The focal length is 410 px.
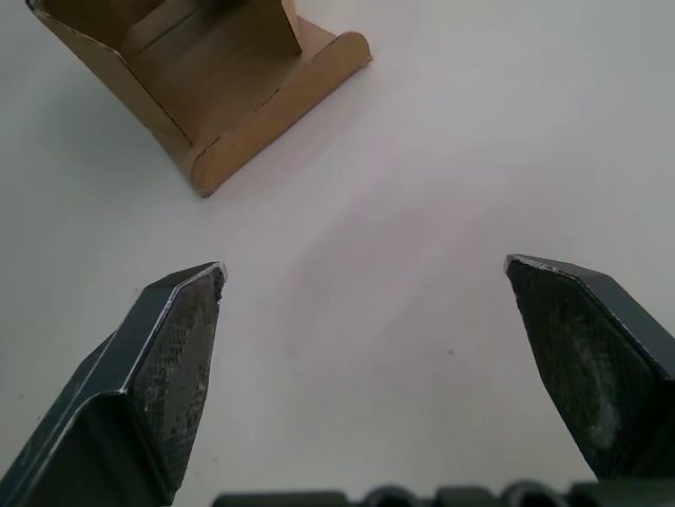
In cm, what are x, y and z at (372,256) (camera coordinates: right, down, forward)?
(1.3, 0.1, 15.6)

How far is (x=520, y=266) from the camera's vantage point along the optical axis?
0.316ft

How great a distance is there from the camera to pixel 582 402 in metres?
0.073

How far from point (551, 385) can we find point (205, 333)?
2.85 inches

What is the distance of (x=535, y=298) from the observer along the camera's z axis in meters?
0.090

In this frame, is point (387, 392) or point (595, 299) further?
point (387, 392)

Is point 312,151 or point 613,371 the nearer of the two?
point 613,371

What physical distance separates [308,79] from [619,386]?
174 millimetres

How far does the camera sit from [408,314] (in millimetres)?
140

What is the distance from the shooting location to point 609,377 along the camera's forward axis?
66mm

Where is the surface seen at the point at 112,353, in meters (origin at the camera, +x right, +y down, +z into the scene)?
(-0.034, 0.015, 0.061)

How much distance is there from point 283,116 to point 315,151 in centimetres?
2.5

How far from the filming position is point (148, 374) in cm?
6.2

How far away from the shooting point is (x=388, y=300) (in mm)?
145

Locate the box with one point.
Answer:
(228, 91)

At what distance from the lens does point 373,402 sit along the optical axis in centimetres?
12.8

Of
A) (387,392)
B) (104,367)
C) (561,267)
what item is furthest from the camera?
(387,392)

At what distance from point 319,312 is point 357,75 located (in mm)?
124
